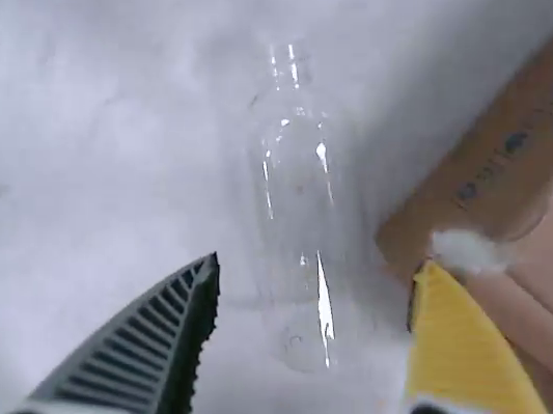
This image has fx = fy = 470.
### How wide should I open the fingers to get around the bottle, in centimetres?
4.5cm

